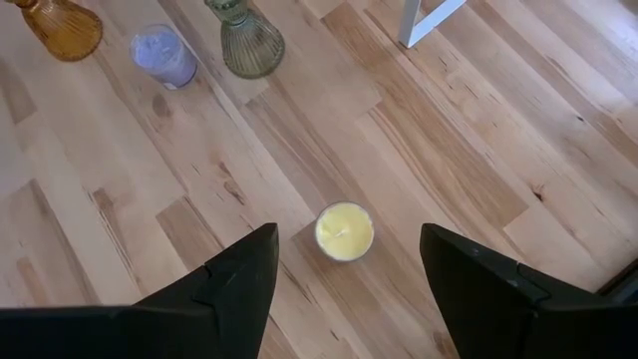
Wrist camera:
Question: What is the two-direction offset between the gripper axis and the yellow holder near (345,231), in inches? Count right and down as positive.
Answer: 0.2, 3.2

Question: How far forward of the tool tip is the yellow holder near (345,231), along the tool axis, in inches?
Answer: 5.8

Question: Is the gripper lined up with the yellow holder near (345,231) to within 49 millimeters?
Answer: No

